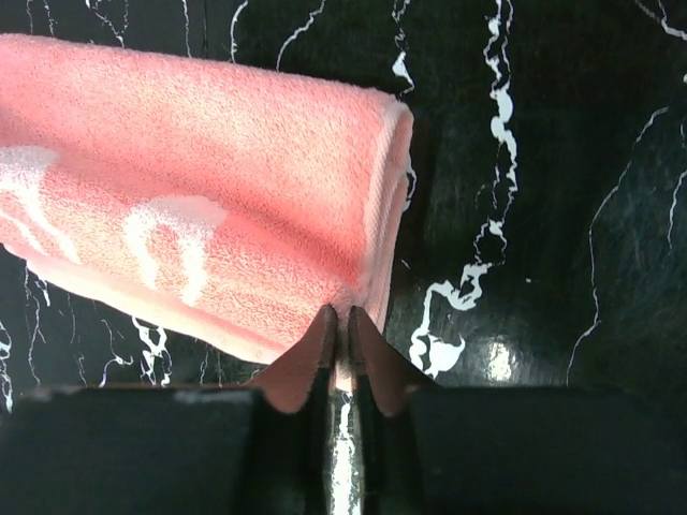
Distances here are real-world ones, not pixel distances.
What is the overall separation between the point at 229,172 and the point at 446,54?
94 millimetres

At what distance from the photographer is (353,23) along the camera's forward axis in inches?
6.42

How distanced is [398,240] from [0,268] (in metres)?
0.289

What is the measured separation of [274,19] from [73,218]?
0.117 m

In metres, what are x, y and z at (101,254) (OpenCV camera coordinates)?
(-0.106, -0.003, 0.179)

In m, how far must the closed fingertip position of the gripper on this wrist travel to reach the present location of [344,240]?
0.028

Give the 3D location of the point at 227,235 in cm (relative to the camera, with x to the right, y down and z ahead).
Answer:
(-4.5, -1.0, 15.8)

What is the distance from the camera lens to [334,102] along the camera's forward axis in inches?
5.83

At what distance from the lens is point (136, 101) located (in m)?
0.178

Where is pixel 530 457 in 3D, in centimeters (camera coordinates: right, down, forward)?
(1.3, 1.4, 3.1)

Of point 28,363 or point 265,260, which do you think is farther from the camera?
point 28,363

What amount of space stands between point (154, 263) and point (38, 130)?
0.104 metres

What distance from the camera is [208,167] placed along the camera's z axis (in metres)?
0.172

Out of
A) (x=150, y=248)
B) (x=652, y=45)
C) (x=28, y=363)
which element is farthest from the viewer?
(x=28, y=363)

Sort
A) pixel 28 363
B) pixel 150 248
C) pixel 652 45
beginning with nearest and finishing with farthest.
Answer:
pixel 652 45 < pixel 150 248 < pixel 28 363

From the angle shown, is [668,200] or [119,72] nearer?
[668,200]

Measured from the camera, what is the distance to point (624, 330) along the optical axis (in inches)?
6.07

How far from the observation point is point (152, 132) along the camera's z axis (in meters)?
0.178

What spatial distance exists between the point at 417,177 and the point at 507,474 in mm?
145

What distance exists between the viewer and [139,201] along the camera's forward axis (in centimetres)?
16.7

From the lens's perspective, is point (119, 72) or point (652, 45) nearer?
point (652, 45)

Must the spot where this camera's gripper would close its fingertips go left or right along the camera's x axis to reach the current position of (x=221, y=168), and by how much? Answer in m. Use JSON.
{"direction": "left", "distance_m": 0.049}

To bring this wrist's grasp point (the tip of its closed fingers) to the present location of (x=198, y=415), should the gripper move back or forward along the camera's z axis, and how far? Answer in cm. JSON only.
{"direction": "back", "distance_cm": 10.9}

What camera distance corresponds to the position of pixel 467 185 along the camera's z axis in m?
0.162

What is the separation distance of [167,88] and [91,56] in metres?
0.051

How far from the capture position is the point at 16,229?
19.1cm

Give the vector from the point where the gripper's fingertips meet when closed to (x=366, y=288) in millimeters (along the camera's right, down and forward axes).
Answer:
(9, -10, 4)
